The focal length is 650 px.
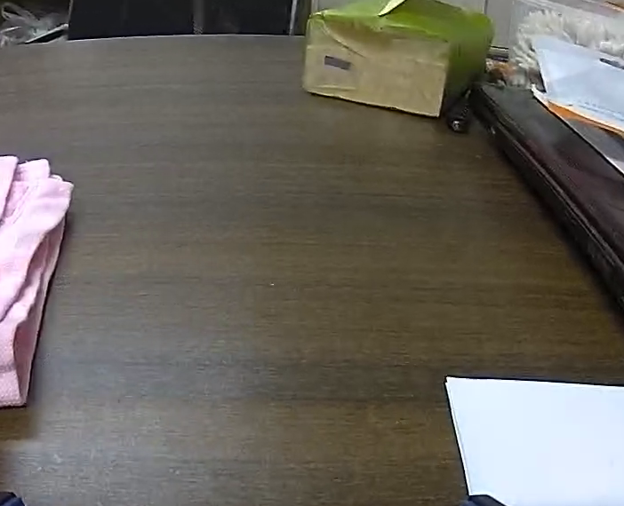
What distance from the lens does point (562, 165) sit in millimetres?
296

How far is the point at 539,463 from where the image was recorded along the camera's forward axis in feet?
0.567

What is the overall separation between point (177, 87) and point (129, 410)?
0.312 m

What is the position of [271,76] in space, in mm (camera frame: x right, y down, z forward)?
(-28, -130, 475)

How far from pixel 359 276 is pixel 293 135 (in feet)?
0.483

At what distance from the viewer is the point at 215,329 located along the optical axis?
0.709 ft

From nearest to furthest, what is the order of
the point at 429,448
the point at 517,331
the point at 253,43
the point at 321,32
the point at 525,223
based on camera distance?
the point at 429,448 → the point at 517,331 → the point at 525,223 → the point at 321,32 → the point at 253,43

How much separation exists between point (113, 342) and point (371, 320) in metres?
0.087

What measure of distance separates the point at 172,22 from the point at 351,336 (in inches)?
41.85

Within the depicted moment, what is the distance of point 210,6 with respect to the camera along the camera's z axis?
43.45 inches

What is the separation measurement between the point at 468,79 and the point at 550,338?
0.266 metres

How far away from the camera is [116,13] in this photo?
116.0cm

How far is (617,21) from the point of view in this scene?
0.453 meters

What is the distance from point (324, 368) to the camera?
20.3 cm

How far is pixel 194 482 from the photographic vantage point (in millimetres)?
161

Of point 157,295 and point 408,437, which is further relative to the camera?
point 157,295

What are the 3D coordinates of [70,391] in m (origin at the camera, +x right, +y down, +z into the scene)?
(-0.072, 0.040, 0.186)

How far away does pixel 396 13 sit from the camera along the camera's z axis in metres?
0.417

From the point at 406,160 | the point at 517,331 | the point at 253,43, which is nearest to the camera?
the point at 517,331

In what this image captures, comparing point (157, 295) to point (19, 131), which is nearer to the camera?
point (157, 295)

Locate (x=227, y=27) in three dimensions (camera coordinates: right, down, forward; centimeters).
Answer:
(-13.8, -39.5, 109.9)

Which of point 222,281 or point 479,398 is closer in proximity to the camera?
point 479,398
